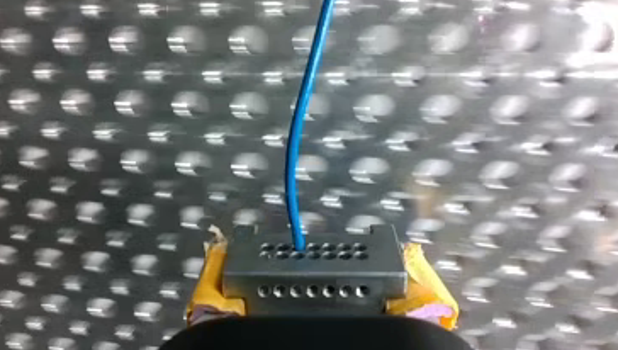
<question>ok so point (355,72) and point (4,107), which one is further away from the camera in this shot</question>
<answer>point (4,107)</answer>
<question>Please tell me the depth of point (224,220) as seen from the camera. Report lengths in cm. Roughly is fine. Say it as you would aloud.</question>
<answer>eighteen centimetres</answer>
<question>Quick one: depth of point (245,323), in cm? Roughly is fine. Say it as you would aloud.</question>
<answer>eight centimetres</answer>
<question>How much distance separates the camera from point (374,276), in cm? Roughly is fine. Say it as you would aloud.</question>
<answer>eleven centimetres</answer>
